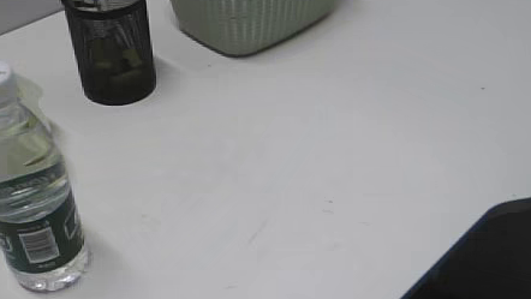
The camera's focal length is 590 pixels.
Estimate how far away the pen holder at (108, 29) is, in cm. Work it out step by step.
Physical span ≈ 7.6 cm
Edges: (72, 44), (149, 35)
Span in pixels = √((149 − 72)² + (44 − 35)²) = 78 px
Depth = focal length × physical span / span in pixels = 590 × 7.6 / 78 = 57.5 cm
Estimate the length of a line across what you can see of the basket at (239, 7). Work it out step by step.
Physical span ≈ 18.2 cm
Edges: (173, 9), (330, 9)
Span in pixels = 330 − 173 = 157 px
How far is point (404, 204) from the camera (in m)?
0.50
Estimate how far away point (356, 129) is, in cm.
57.1
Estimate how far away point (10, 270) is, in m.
0.46
